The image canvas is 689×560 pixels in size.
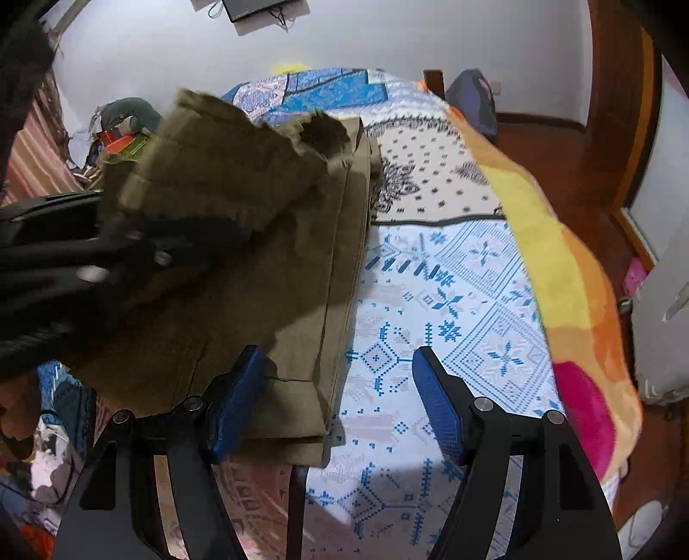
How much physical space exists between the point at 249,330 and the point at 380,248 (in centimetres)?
10.3

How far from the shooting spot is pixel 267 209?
14.4 centimetres

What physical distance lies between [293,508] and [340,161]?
0.777ft

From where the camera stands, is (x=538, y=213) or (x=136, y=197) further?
(x=538, y=213)

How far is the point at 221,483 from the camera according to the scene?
0.09m

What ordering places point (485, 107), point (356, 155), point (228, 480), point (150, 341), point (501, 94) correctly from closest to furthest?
point (228, 480) → point (150, 341) → point (356, 155) → point (485, 107) → point (501, 94)

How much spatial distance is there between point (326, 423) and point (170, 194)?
4.65 inches

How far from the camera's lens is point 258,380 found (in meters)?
0.10

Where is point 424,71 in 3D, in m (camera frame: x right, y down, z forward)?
(0.318, -0.773, 0.689)

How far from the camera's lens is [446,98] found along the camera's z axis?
114.1 centimetres

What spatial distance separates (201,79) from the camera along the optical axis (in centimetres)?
107.3

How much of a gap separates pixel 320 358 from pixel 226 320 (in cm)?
5.3

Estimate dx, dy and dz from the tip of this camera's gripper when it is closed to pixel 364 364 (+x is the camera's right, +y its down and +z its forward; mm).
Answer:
(13, 3, 1)

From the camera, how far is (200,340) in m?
0.12

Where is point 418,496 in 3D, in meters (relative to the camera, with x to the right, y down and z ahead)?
(0.033, 0.086, 0.080)

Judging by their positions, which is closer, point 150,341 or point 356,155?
point 150,341

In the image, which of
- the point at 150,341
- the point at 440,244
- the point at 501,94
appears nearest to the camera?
the point at 150,341

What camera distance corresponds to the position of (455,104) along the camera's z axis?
1083mm

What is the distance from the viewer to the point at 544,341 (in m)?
0.12

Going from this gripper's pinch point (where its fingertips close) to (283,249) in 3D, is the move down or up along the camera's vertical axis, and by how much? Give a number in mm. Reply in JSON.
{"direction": "up", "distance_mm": 58}

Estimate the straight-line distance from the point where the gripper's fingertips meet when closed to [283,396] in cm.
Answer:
3.5

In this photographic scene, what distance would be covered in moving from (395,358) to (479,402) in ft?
0.20

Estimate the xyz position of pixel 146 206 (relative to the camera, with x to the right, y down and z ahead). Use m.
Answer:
(-0.077, -0.032, 0.084)

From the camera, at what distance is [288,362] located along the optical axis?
11.9 cm

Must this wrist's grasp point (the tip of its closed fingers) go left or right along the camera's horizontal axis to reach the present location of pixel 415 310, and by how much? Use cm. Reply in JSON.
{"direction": "right", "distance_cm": 4.4}

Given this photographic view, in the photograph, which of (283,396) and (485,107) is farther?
(485,107)

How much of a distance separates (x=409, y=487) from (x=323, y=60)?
1.66 metres
